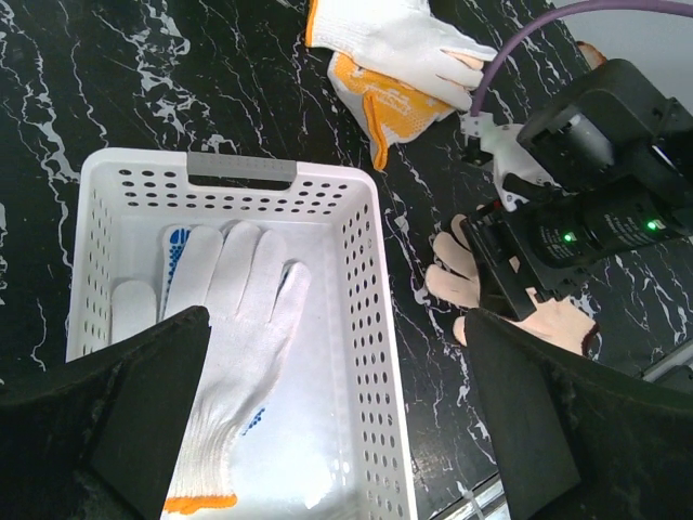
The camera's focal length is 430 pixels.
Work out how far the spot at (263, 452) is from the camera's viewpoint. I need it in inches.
13.1
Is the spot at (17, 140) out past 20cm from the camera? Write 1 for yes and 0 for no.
1
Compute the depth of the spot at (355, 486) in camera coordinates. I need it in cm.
35.0
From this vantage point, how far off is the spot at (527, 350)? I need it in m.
0.101
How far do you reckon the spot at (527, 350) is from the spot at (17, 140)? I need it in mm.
411
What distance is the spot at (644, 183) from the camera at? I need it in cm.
24.4
